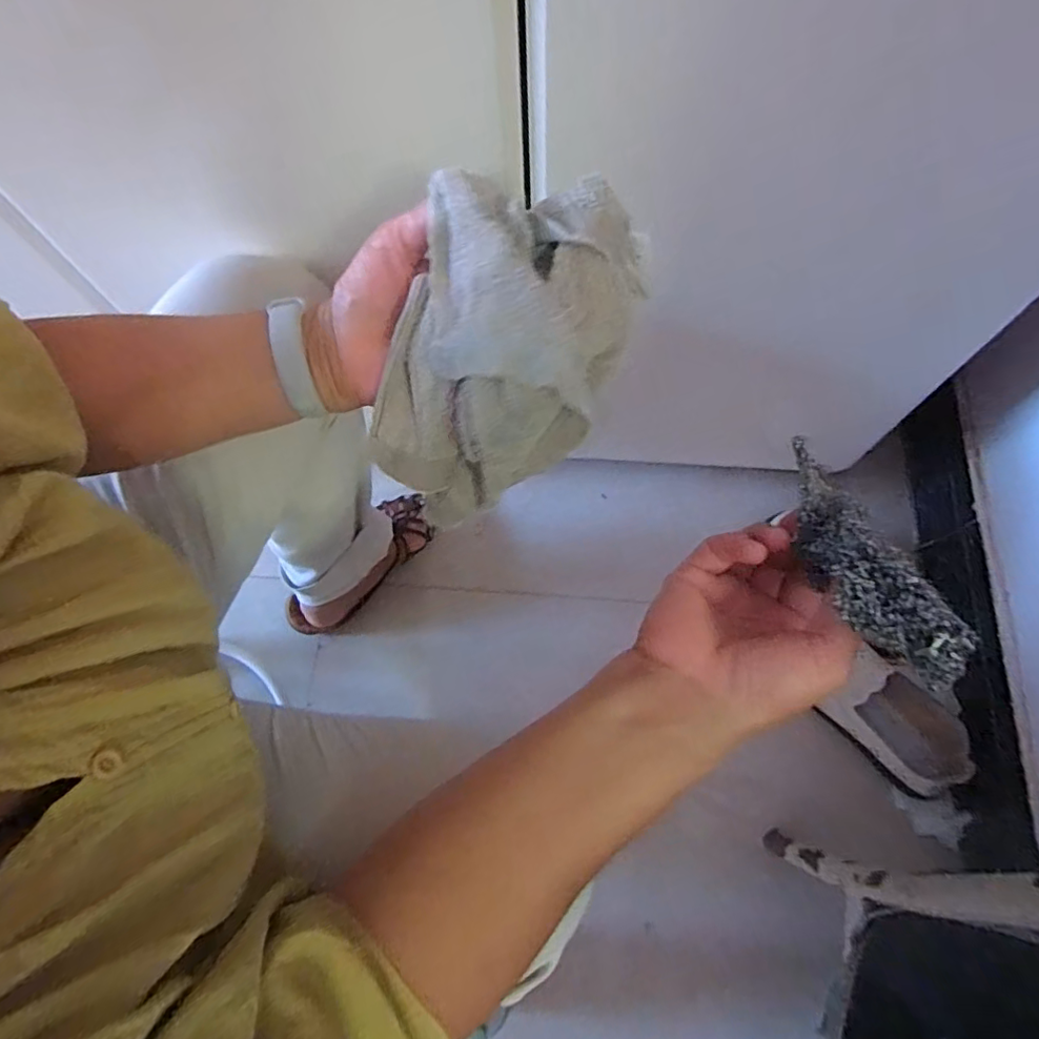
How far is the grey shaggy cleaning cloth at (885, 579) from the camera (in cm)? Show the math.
Endpoints: (792, 449), (974, 655)
Real size ≈ 12.1 cm
Size in pixels = √((974 − 792)² + (655 − 449)²) = 275 px
Focal length ≈ 600 px
Depth = focal length × real size ÷ size in pixels = 600 × 12.1 ÷ 275 = 26.4 cm
